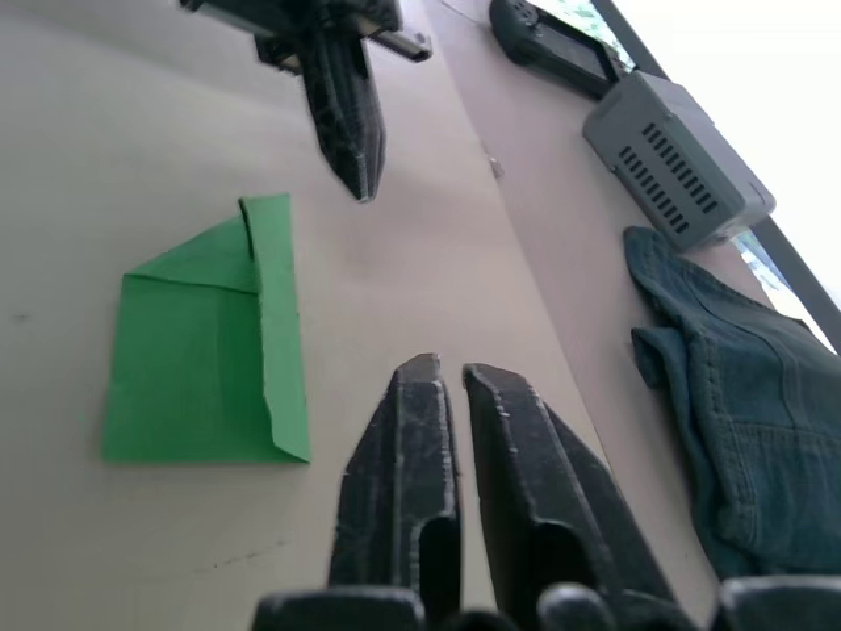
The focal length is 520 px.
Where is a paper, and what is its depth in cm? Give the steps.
Location: (197, 355)
Edges: (114, 336), (299, 327)
Size in pixels = sqrt((299 - 114)^2 + (336 - 327)^2) = 185 px
True size ≈ 7.0 cm
Depth = focal length * true size / size in pixels = 520 * 7.0 / 185 = 19.7 cm
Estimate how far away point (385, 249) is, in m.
0.285
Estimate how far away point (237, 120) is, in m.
0.278
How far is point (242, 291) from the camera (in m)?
0.220
